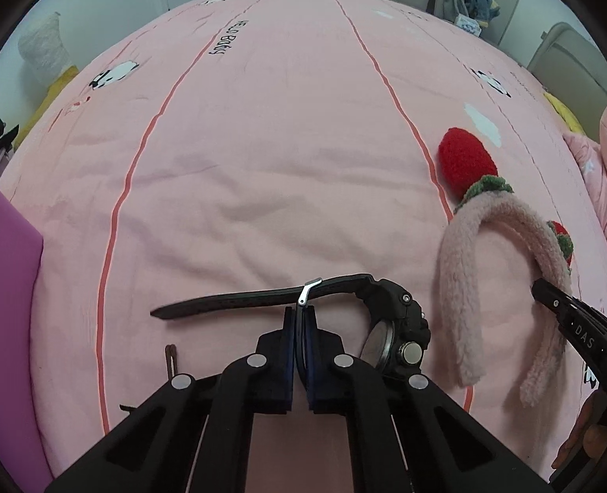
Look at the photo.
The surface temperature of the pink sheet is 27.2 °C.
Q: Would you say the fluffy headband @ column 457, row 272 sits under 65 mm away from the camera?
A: No.
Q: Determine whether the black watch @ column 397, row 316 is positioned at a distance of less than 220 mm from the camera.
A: Yes.
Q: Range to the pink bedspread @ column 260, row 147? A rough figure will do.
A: 169 mm.
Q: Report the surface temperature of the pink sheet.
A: The surface temperature of the pink sheet is 27.2 °C.
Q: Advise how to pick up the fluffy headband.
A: Grip it gently by its plush band and avoid pulling on the red decorations.
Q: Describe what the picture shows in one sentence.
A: A black gripper is at a black watch on a pink sheet with red lines, while a fluffy pink headband with red decorations lies to the right near a second gripper.
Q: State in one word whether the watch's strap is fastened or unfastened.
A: Unfastened
